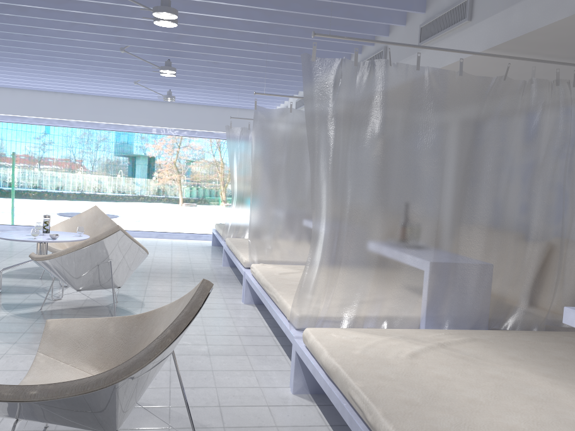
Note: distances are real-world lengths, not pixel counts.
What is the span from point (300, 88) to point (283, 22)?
326 centimetres

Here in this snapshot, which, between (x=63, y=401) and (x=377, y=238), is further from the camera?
(x=377, y=238)

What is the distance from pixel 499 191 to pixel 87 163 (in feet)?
31.9

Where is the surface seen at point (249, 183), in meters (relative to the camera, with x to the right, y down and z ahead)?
(-0.50, -0.43, 7.45)

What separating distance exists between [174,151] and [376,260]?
9.14m

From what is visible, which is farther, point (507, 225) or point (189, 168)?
point (189, 168)

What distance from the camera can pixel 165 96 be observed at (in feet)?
25.6

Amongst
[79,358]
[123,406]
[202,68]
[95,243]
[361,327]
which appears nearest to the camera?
[123,406]

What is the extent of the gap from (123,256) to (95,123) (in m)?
6.12

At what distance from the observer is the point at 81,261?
4199mm

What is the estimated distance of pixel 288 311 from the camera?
3.43 m

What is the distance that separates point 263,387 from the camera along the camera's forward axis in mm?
3154

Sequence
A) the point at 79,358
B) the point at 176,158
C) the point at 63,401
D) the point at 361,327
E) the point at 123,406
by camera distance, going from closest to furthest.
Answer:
1. the point at 63,401
2. the point at 123,406
3. the point at 79,358
4. the point at 361,327
5. the point at 176,158

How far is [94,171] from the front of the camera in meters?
11.4

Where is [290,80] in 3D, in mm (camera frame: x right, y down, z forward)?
(35, -1711, 7109)

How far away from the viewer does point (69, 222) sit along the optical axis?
6262mm

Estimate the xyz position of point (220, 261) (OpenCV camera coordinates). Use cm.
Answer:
(-94, 65, 780)

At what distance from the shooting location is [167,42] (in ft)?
18.8

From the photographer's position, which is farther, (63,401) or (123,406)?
(123,406)

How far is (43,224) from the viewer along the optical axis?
5092mm

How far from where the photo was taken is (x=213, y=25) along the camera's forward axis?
4.80 meters

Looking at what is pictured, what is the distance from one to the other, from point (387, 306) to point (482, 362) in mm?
769

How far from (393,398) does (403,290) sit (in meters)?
1.26
